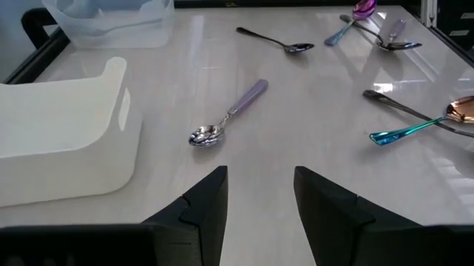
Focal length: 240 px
Operator: If the teal handle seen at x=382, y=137 were nudged away from the picture's centre line, which way would it travel, right or left?
Robot: Right
Operator: A puck slides from the white bin seen at x=71, y=119 horizontally toward the left border of the image. Will it go over the image's central vertical line?
Robot: No
Operator: Which half of the photo would a careless crop have to discard to lose the teal handle, left or right?
Robot: Right
Operator: If you covered the half of the photo that doesn't show the white bin seen at x=71, y=119, which half would stay visible, right or left?
Robot: Left
